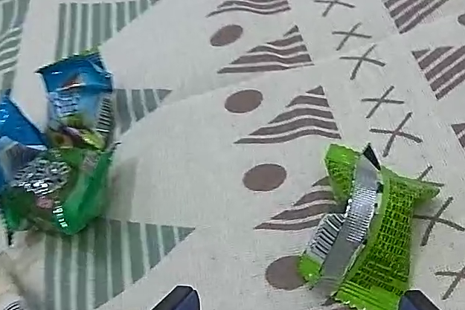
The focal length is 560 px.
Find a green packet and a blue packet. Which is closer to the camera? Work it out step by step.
Green packet: pixel (358, 254), depth: about 18.7 cm
Blue packet: pixel (77, 83), depth: about 25.8 cm
Compare the depths: 18.7 < 25.8
Closer: green packet
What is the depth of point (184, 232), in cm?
22.9
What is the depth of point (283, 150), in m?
0.244
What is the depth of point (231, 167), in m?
0.244
